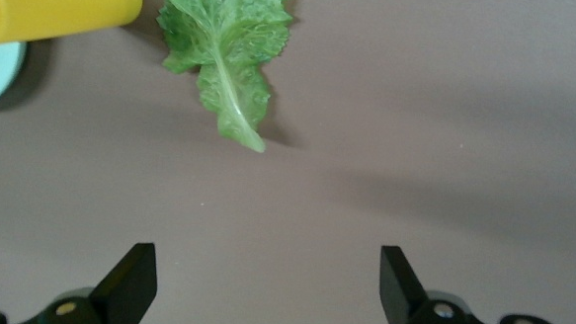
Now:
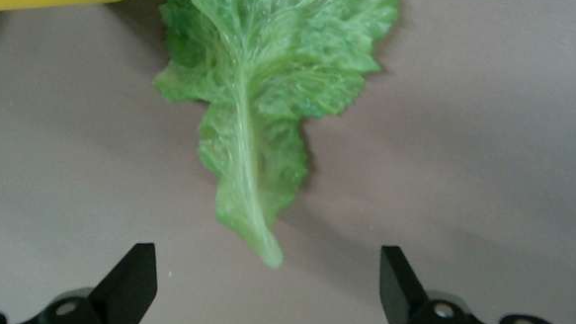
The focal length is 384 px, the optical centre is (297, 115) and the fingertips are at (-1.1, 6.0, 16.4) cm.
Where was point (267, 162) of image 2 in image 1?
[242, 92]
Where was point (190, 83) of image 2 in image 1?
[185, 57]
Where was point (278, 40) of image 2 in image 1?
[229, 15]
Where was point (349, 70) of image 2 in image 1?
[274, 22]
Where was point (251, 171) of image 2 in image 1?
[233, 97]
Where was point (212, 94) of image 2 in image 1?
[200, 58]
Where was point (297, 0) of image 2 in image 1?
out of view
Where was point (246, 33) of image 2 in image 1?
[211, 17]
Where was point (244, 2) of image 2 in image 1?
[206, 0]
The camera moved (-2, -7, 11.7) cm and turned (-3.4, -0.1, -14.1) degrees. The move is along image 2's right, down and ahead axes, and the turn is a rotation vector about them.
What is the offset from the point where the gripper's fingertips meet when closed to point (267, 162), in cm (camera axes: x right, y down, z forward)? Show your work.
In image 1: (242, 92)
Lens distortion: small
Without the rotation = (242, 92) rotated by (3.4, 0.1, 14.1) degrees = (252, 57)
Parallax in y = 57 - 162 = -105 px
Pixels from centre = 57 - 115 = -58 px
Depth = (focal length * move down - pixels from centre * move ahead) / parallax = (384 * (-7) - (-58) * 11.7) / (-105) = (-2688 - (-678.6)) / (-105) = -2009.4 / (-105) = 19.1 cm
Right of the camera = (x - centre x) * depth / focal length = (267 - 297) * 19.1 / 384 = -1.5 cm
Down from the camera = (y - centre y) * depth / focal length = (162 - 115) * 19.1 / 384 = 2.3 cm
From the fingertips = (right, down, depth) - fingertips = (-1.5, 2.3, 19.1) - (-1.1, 6.0, 16.4) = (-0.4, -3.7, 2.7) cm
Between the fingers? no
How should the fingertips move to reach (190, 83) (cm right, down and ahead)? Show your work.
In image 1: (185, 57)
Lens distortion: small
Without the rotation = (185, 57) rotated by (3.4, 0.1, 14.1) degrees = (205, 8)
Parallax in y = 8 - 83 = -75 px
Pixels from centre = 8 - 115 = -107 px
Depth = (focal length * move down - pixels from centre * move ahead) / parallax = (384 * (-7) - (-107) * 11.7) / (-75) = (-2688 - (-1251.9)) / (-75) = -1436.1 / (-75) = 19.1 cm
Right of the camera = (x - centre x) * depth / focal length = (190 - 297) * 19.1 / 384 = -5.3 cm
Down from the camera = (y - centre y) * depth / focal length = (83 - 115) * 19.1 / 384 = -1.6 cm
From the fingertips = (right, down, depth) - fingertips = (-5.3, -1.6, 19.1) - (-1.1, 6.0, 16.4) = (-4.2, -7.6, 2.7) cm
Between the fingers? no
